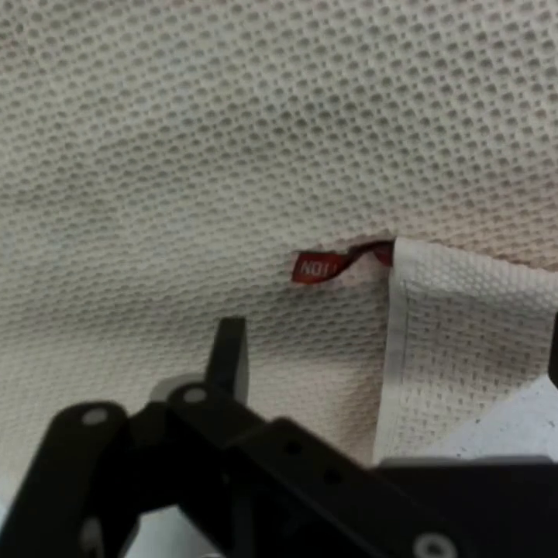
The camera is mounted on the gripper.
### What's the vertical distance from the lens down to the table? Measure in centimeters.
The camera is at 18.7 centimetres.

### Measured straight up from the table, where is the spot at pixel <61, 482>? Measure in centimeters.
It's 13.5 centimetres up.

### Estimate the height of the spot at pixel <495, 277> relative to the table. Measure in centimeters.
Its height is 1.6 centimetres.

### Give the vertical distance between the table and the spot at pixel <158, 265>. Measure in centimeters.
Its height is 0.0 centimetres.

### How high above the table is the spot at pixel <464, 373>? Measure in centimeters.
It's 1.7 centimetres up.

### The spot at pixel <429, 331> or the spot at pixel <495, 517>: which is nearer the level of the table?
The spot at pixel <429, 331> is lower.

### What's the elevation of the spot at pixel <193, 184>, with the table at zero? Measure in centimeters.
Its height is 0.0 centimetres.

